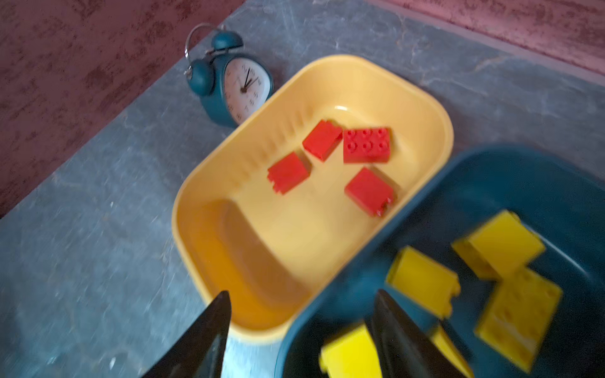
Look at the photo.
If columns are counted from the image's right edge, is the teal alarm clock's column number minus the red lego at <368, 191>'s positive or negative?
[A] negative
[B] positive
[B] positive
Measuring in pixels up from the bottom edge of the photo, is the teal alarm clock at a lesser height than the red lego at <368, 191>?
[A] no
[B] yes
[A] no
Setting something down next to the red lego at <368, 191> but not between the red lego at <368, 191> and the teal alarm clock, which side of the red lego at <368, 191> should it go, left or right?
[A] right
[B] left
[A] right
